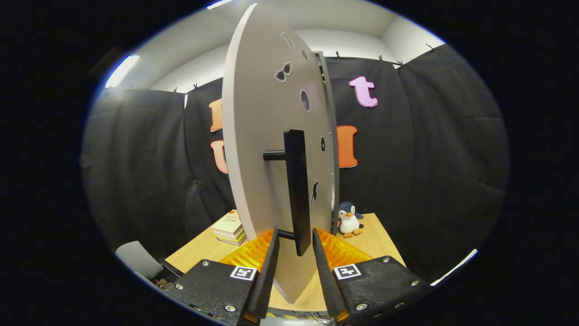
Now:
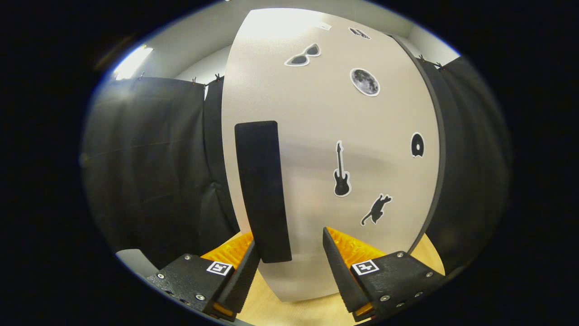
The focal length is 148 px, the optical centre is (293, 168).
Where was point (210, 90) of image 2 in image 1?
[189, 99]
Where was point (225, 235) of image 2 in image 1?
[207, 225]
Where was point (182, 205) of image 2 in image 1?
[170, 201]
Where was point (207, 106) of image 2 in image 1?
[188, 113]
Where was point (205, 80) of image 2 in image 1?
[184, 89]
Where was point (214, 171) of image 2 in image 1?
[195, 170]
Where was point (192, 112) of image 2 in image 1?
[175, 119]
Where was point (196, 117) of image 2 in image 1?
[178, 124]
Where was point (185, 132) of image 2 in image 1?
[170, 138]
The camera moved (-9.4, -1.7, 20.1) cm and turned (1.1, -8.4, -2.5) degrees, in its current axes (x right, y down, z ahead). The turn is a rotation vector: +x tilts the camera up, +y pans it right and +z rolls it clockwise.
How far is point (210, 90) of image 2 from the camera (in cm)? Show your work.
Same point in image 1: (189, 99)
Lens distortion: too large to triangulate
Depth by eye ≈ 90.9 cm
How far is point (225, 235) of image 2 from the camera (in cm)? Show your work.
Same point in image 1: (207, 225)
Lens distortion: too large to triangulate
Depth by eye ≈ 88.2 cm
